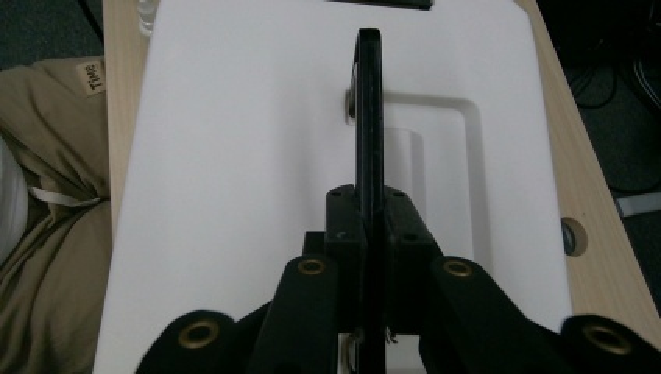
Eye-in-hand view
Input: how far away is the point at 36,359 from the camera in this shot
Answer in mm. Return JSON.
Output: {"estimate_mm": 375}
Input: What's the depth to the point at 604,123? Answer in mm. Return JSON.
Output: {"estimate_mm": 1294}
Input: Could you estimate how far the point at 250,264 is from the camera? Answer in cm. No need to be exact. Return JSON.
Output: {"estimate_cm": 11}
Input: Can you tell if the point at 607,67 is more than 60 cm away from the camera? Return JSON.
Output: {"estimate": true}
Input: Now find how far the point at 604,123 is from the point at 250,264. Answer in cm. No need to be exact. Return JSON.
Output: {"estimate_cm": 163}
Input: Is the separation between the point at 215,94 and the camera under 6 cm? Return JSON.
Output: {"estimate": false}
